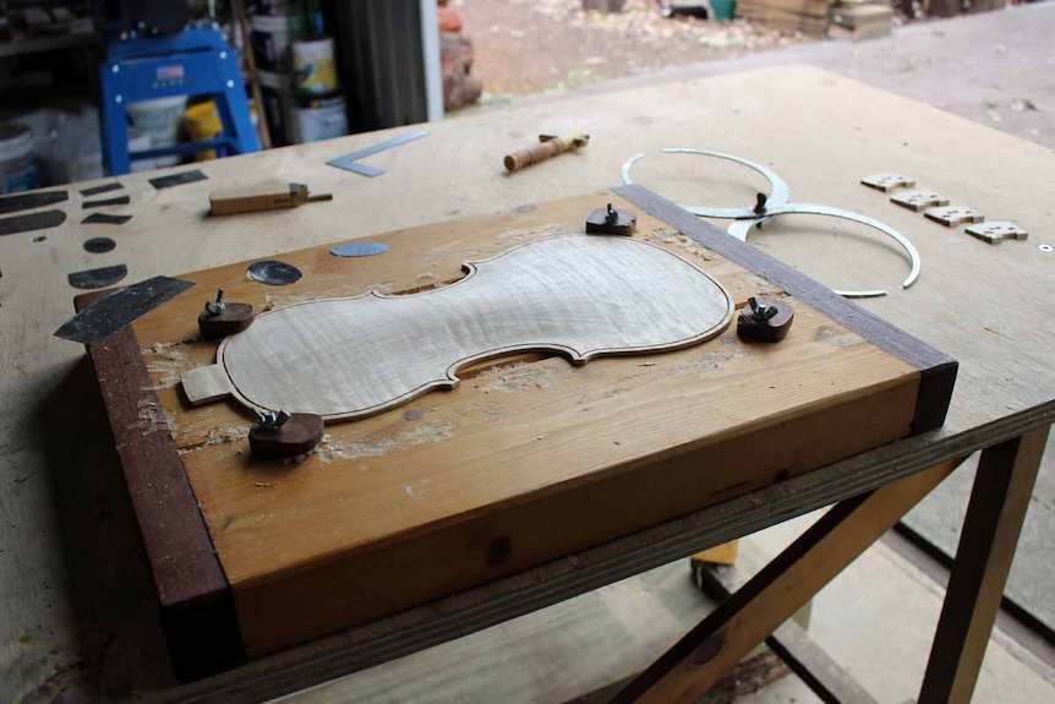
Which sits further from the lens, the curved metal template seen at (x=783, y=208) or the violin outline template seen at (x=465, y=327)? the curved metal template
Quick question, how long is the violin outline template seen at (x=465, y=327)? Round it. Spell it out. fourteen inches
